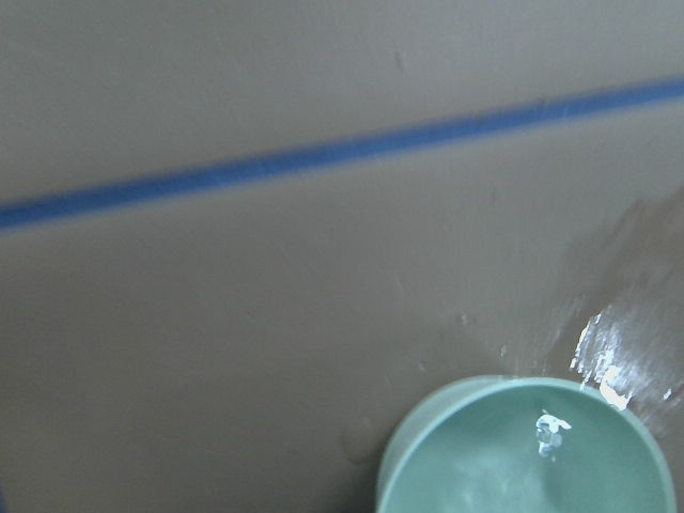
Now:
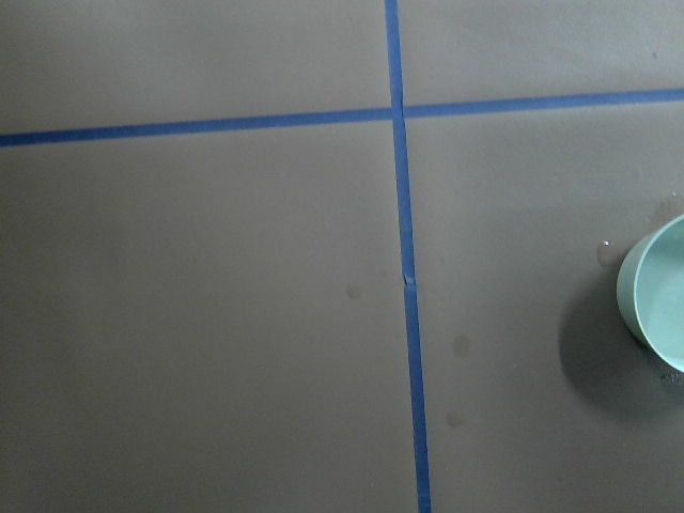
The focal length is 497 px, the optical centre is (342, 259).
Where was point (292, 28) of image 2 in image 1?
out of view
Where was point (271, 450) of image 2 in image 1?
out of view
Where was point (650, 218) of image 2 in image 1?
[427, 363]
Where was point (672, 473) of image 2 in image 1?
out of view
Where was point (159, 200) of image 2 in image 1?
out of view
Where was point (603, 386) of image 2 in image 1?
out of view
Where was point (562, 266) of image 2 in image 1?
[282, 478]
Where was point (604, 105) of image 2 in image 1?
[318, 168]
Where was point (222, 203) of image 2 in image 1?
out of view
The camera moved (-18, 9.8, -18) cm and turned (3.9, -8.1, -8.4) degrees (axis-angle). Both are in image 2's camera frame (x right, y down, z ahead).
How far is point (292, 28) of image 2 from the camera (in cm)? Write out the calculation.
Same point in image 1: out of view, so can't triangulate
Depth by eye ≈ 39.0 cm
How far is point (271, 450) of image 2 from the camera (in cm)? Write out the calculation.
Same point in image 1: out of view, so can't triangulate
Depth by eye ≈ 38.2 cm
